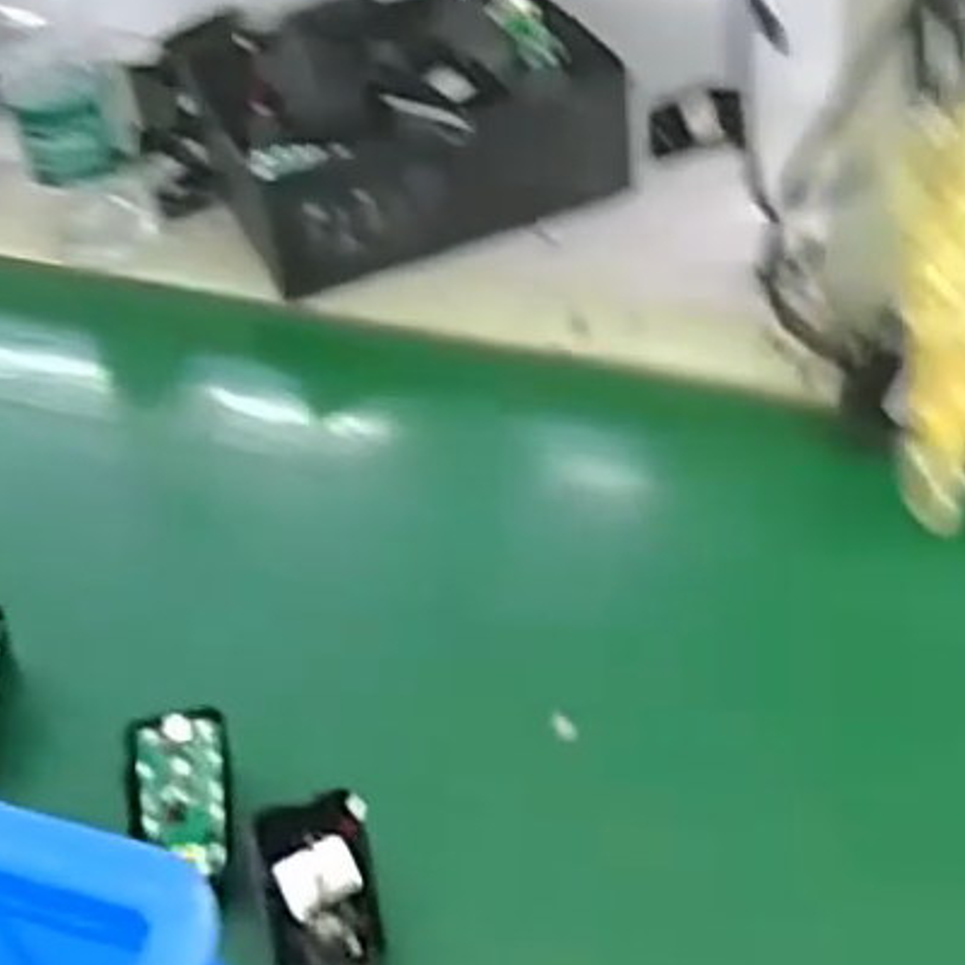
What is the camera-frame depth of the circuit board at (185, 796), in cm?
55.9
